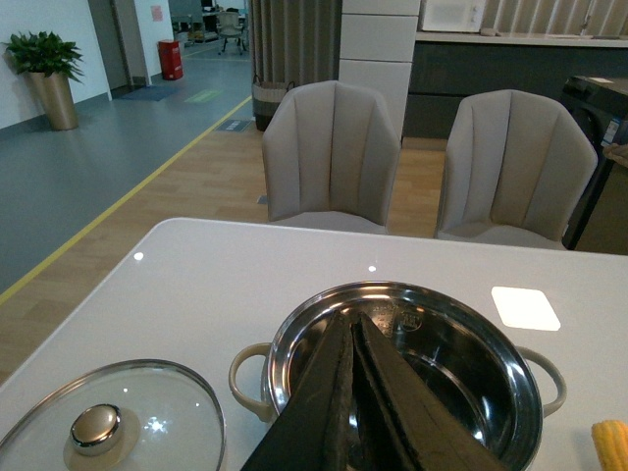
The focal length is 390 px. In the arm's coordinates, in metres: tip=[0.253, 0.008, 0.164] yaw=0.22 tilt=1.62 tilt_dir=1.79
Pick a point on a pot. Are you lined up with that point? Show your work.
Pot: at (497, 392)
Going straight down, the gripper lands: below the picture
Error right in the picture ≈ 0.176 m
Error up in the picture ≈ 0.184 m
Picture right, in the arm's axes = (cos(yaw), sin(yaw)) = (cos(0.22), sin(0.22)) = (0.976, 0.218)
Picture up, in the arm's axes = (-sin(yaw), cos(yaw)) = (-0.218, 0.976)
Move = error right × picture right + error up × picture up = 0.176 × (0.976, 0.218) + 0.184 × (-0.218, 0.976) = (0.132, 0.218) m
Target = tip + move = (0.253, 0.008) + (0.132, 0.218) = (0.385, 0.226) m
Distance to move = √(0.132² + 0.218²) = 0.255 m
Lined up (within 0.02 m)? 0.255 ≥ 0.02, so no
